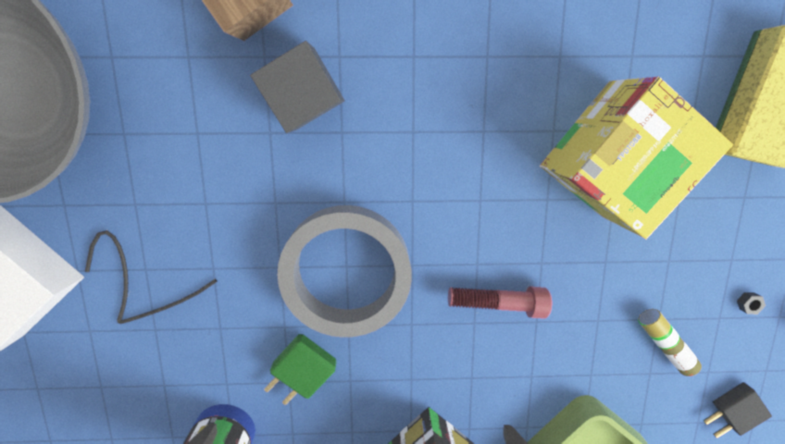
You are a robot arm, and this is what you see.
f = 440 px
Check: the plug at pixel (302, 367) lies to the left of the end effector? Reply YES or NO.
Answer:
YES.
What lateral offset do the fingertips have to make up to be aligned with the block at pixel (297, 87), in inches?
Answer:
Roughly 1.9 inches to the left for the block at pixel (297, 87).
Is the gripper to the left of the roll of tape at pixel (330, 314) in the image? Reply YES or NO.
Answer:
NO.
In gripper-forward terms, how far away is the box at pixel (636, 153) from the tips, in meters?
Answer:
About 0.147 meters along the axis.
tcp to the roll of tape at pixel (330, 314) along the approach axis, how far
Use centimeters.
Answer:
The roll of tape at pixel (330, 314) is 18.5 centimeters ahead.
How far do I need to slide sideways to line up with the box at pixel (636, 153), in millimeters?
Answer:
Best guess: 164 millimeters to the right.
